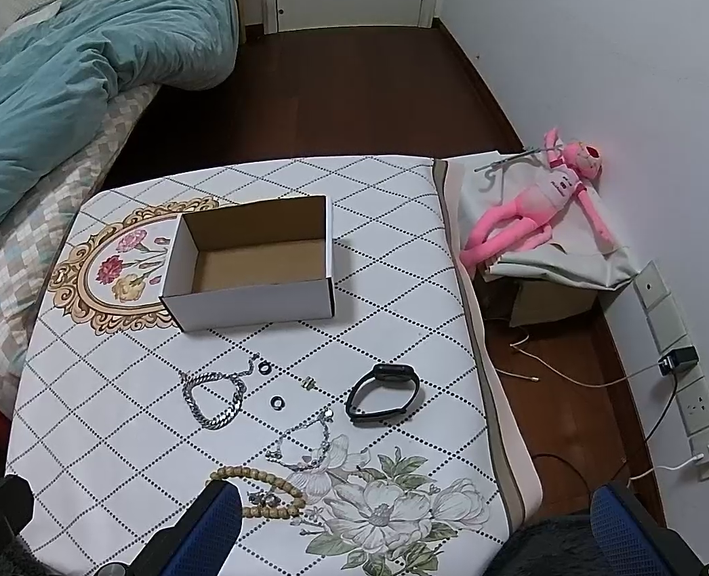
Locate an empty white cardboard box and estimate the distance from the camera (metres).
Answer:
[253, 270], 0.493 metres

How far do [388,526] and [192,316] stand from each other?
29.1 centimetres

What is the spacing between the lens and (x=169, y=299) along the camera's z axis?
1.311ft

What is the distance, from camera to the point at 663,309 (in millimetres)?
653

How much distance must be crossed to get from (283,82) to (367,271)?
4.909 feet

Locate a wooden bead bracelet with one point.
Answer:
(259, 490)

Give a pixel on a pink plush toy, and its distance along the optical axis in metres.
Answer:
[535,202], 0.870 metres

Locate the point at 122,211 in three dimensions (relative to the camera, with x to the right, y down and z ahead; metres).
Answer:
(-0.363, -0.134, 0.577)

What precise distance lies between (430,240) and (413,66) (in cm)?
158.1

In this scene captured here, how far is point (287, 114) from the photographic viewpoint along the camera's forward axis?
148.6cm

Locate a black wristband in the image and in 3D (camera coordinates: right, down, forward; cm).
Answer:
(381,394), at (2.6, 10.4, 40.3)

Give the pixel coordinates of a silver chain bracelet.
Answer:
(212, 399)

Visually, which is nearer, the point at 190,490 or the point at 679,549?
the point at 679,549

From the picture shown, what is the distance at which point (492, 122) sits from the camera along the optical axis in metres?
1.472

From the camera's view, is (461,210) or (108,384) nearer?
(108,384)

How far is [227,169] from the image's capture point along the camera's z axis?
24.09 inches

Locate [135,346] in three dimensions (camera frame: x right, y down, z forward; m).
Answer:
(-0.259, 0.057, 0.442)

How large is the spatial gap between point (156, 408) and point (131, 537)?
13.9 centimetres

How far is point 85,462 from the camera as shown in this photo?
0.362 metres

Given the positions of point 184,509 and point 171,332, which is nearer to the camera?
point 184,509

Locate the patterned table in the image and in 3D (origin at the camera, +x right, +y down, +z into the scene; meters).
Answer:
(405, 311), at (0.056, 0.026, 0.457)

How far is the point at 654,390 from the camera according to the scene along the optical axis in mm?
676

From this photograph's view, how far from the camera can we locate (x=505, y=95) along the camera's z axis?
1334mm
